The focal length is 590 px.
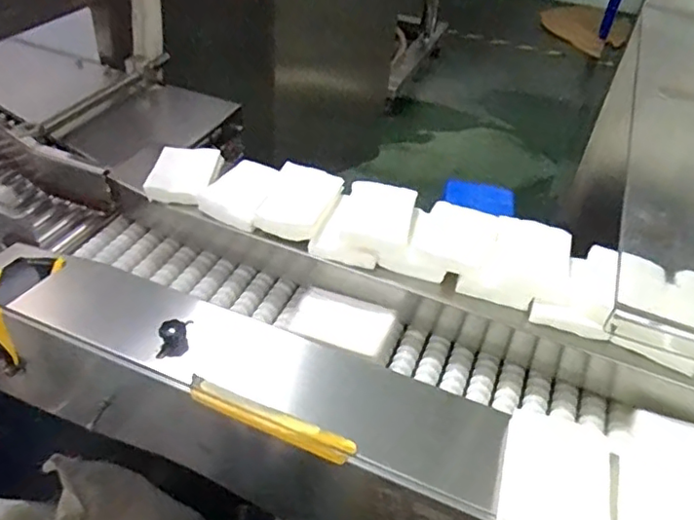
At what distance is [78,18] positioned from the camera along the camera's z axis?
101.1cm

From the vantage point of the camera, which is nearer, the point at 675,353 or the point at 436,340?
the point at 675,353

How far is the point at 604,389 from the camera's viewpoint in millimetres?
616

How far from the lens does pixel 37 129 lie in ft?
2.786

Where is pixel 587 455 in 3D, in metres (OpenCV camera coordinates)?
(0.186, 0.152, 0.464)

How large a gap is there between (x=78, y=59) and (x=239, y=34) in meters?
0.508

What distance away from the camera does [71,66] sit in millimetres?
1106

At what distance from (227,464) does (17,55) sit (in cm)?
73.5

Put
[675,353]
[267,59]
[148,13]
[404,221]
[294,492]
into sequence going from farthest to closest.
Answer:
[267,59] → [148,13] → [294,492] → [404,221] → [675,353]

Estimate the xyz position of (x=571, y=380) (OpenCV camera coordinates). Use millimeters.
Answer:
(234, 126, 623)

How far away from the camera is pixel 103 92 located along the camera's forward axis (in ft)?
3.141

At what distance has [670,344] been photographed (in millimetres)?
549

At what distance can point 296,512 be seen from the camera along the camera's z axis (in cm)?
89.1

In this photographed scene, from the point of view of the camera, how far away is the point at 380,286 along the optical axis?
64.0cm

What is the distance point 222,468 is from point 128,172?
1.446ft

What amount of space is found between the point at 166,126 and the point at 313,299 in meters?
0.483

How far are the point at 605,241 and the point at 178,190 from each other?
18.81 inches

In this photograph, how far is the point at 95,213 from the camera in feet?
2.510

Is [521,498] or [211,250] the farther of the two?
[211,250]

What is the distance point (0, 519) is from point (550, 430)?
0.764 m

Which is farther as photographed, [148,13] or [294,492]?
[148,13]

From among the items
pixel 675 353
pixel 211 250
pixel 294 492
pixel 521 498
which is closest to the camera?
pixel 521 498

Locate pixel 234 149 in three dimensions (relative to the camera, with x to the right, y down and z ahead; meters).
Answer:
(-0.196, -0.192, 1.011)
